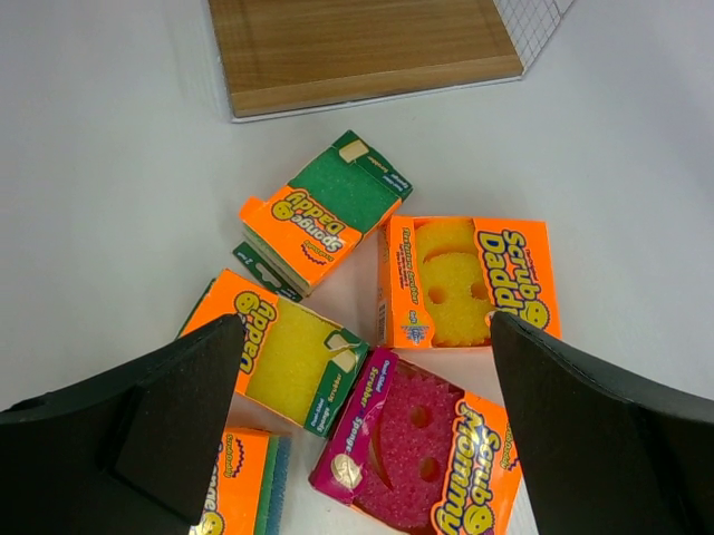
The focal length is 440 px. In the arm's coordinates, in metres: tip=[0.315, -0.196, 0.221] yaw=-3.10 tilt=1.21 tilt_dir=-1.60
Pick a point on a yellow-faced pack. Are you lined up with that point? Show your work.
Yellow-faced pack: pixel (469, 280)
Where the gripper would land, going straight down: (330, 372)
Error right in the image ≈ 0.106 m
Error up in the image ≈ 0.072 m
Image right, in the arm's axes = (cos(yaw), sin(yaw)) = (cos(-3.10), sin(-3.10)) = (-0.999, -0.042)
Image up, in the arm's axes = (-sin(yaw), cos(yaw)) = (0.042, -0.999)
Move = error right × image right + error up × image up = 0.106 × (-0.999, -0.042) + 0.072 × (0.042, -0.999) = (-0.103, -0.076) m
Goal = tip + move = (0.315, -0.196) + (-0.103, -0.076) = (0.212, -0.272) m
Distance to move = √((-0.103)² + (-0.076)²) = 0.128 m
Lined up (within 0.02 m)? 0.128 ≥ 0.02, so no
